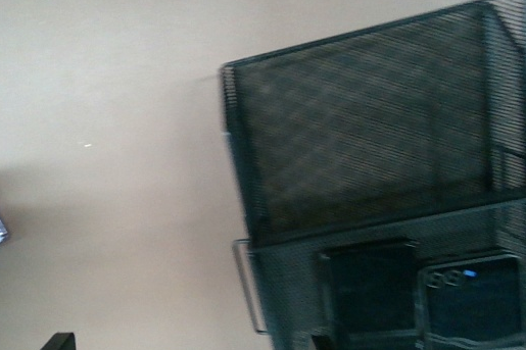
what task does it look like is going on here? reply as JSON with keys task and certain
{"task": "possibly putting dark rectangular items into a mesh organizer or taking them out", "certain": false}

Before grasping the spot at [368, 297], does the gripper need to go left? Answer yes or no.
No.

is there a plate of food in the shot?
no, no food or plate

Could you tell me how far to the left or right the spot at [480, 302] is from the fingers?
Right 20.9 cm.

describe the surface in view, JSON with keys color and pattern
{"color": "beige", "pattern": "plain"}

